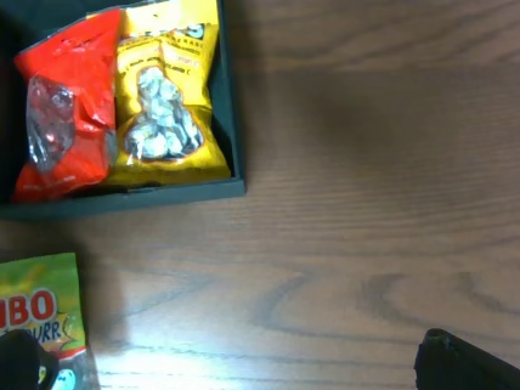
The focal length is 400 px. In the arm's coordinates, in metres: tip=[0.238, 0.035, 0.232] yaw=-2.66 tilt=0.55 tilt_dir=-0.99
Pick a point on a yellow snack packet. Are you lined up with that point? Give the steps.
Yellow snack packet: pixel (169, 150)
Going straight down, the gripper lands at: (242, 292)
Offset right in the image ~ -0.056 m
Offset up in the image ~ 0.111 m
Image right, in the arm's axes = (cos(yaw), sin(yaw)) = (cos(-2.66), sin(-2.66)) = (-0.886, -0.463)
Image up, in the arm's axes = (-sin(yaw), cos(yaw)) = (0.463, -0.886)
Move = offset right * image right + offset up * image up = -0.056 * (-0.886, -0.463) + 0.111 * (0.463, -0.886) = (0.101, -0.072) m
Target = tip + move = (0.238, 0.035) + (0.101, -0.072) = (0.339, -0.037) m
Distance to move = sqrt(0.101**2 + (-0.072)**2) = 0.124 m
Lined up (within 0.02 m)? 0.124 >= 0.02, so no
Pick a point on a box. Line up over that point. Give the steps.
Box: pixel (6, 24)
Going straight down, the gripper lands at: (242, 292)
Offset right in the image ~ -0.204 m
Offset up in the image ~ 0.230 m
Image right, in the arm's axes = (cos(yaw), sin(yaw)) = (cos(-2.66), sin(-2.66)) = (-0.886, -0.463)
Image up, in the arm's axes = (-sin(yaw), cos(yaw)) = (0.463, -0.886)
Move = offset right * image right + offset up * image up = -0.204 * (-0.886, -0.463) + 0.230 * (0.463, -0.886) = (0.287, -0.109) m
Target = tip + move = (0.238, 0.035) + (0.287, -0.109) = (0.525, -0.074) m
Distance to move = sqrt(0.287**2 + (-0.109)**2) = 0.307 m
Lined up already (within 0.02 m)? 0.307 >= 0.02, so no
